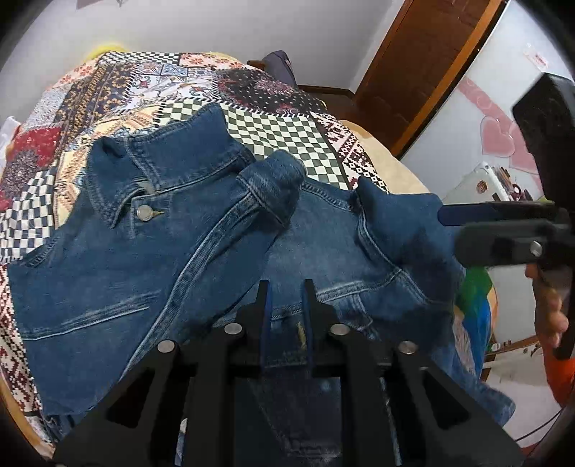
1. Find the real distance, not the image one, between pixel (x=264, y=230) and pixel (x=421, y=86). Tell me briefly.
Around 190.2 cm.
2. quick check: pixel (x=185, y=148) or pixel (x=111, y=257) closer to cam? Tell me briefly.
Pretty sure it's pixel (x=111, y=257).
3. For this image, is pixel (x=142, y=244) less than 8 cm away from the camera?
nope
4. Pixel (x=264, y=230) is how far from the camera? Tell me briefly.
Looks like 22.3 cm.
5. Find the depth of pixel (x=281, y=333). Tell me briefly.
The camera is 18.1 cm from pixel (x=281, y=333).
